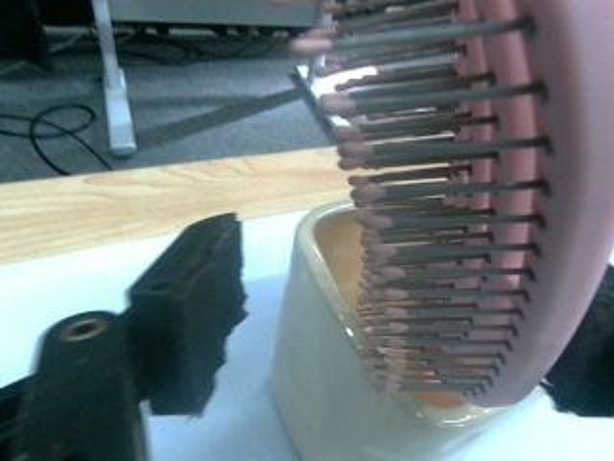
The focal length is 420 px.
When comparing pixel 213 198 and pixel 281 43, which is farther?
pixel 281 43

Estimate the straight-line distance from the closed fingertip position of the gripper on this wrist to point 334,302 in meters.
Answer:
0.016

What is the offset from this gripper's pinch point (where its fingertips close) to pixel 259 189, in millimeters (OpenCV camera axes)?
(-53, -41, 227)

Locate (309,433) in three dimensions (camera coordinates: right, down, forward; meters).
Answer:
(0.001, 0.078, 0.159)

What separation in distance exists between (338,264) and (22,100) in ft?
5.207

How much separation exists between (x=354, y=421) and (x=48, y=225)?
0.254m

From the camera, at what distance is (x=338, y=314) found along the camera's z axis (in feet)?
0.378

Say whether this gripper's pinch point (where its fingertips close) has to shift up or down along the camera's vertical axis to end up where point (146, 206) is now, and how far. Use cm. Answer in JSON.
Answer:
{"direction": "up", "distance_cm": 2.5}

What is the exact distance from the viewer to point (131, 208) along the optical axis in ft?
1.009

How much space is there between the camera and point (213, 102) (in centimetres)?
155.8

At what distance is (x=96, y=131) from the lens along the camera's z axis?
1.332m

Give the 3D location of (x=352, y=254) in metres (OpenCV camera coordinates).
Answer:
(0.018, 0.010, 0.168)

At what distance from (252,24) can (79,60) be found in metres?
0.666

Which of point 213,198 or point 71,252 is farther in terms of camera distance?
point 213,198

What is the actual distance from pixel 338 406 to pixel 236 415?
9.0 centimetres

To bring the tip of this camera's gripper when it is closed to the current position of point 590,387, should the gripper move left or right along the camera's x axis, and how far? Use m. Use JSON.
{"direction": "right", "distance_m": 0.037}

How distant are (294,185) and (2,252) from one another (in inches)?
7.91

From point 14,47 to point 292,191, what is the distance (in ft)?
4.530

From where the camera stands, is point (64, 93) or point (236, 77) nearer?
point (64, 93)

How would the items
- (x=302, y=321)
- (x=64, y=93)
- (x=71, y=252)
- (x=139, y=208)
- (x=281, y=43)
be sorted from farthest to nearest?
(x=281, y=43) > (x=64, y=93) > (x=139, y=208) > (x=71, y=252) > (x=302, y=321)

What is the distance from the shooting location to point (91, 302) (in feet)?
0.751

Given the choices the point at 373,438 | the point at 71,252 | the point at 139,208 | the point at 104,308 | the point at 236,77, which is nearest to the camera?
the point at 373,438

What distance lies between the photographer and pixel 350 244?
0.534 feet

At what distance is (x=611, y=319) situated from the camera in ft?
0.229

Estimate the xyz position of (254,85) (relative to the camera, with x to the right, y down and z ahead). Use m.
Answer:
(-0.208, -0.580, 1.680)

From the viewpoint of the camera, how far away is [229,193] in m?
0.334

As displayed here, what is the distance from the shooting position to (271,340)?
0.228m
